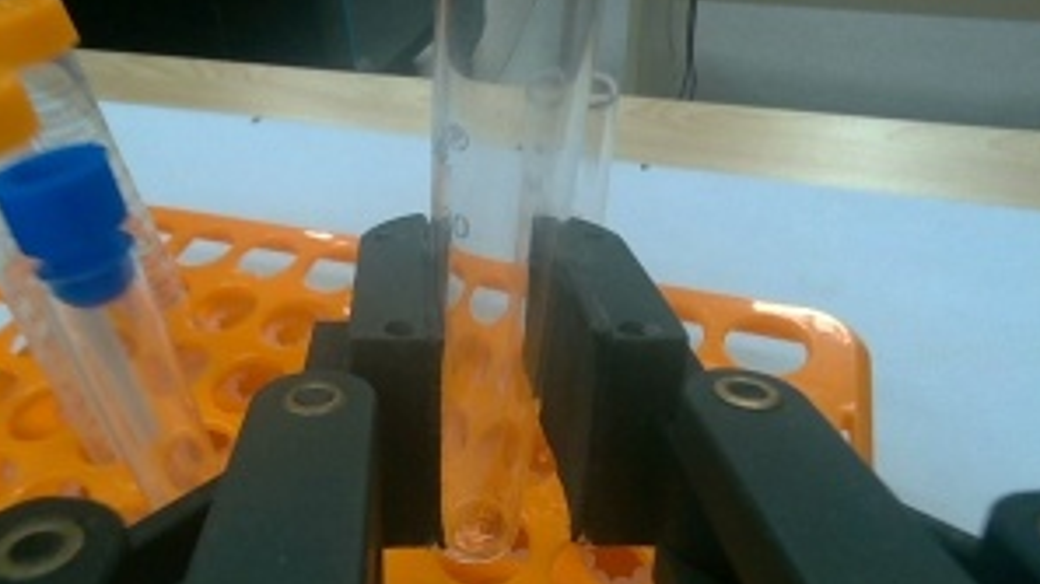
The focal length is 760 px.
| physical length of the blue cap @ 57,194 (m) | 0.02 |
